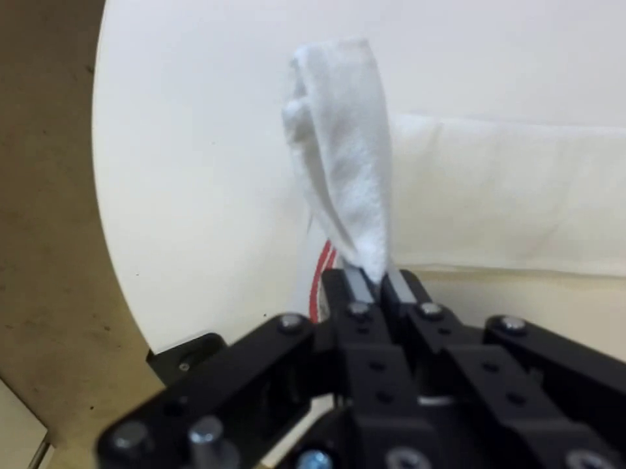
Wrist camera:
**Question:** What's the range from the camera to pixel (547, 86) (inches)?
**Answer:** 15.8 inches

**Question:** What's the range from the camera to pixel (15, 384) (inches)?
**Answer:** 59.8 inches

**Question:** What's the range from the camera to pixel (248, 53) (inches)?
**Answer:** 15.0 inches

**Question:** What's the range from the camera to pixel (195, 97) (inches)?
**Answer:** 15.5 inches

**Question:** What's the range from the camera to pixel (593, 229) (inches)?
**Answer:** 18.0 inches

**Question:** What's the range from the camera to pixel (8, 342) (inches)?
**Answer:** 56.8 inches

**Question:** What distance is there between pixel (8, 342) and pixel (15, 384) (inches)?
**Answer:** 6.9 inches

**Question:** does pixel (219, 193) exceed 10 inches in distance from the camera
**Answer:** yes

